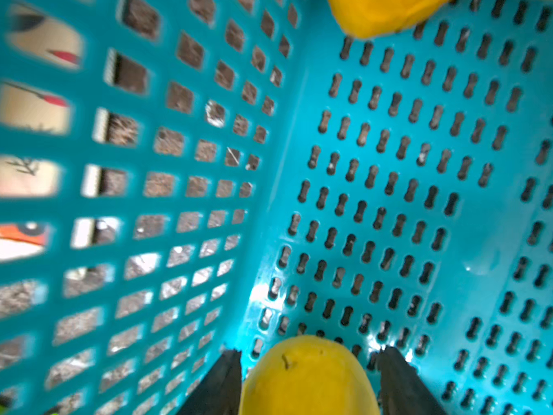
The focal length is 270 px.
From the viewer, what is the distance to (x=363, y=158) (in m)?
0.116

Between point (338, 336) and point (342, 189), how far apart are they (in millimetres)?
65

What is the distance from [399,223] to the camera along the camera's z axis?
11.7 centimetres

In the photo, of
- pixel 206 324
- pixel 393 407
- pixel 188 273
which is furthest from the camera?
pixel 206 324

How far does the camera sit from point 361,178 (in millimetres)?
117

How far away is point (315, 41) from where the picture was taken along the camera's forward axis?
115mm

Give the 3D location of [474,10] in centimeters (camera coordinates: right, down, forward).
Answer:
(8.2, -7.6, 10.2)

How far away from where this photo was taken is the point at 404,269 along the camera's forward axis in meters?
0.119

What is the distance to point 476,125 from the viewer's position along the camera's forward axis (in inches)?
4.17

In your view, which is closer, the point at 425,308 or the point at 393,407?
the point at 393,407

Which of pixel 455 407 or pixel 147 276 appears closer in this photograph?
pixel 147 276

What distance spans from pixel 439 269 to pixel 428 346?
0.113 ft

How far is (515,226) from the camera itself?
4.07 inches

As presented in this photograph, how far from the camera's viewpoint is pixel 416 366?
4.67 inches

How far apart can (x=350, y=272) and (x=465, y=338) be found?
5.8 centimetres

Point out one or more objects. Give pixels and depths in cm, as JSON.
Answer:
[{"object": "yellow lemon", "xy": [307, 397], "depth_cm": 7.9}]

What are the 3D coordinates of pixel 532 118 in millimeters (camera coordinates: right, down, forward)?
(105, -34, 98)

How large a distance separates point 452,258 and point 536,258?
35 millimetres
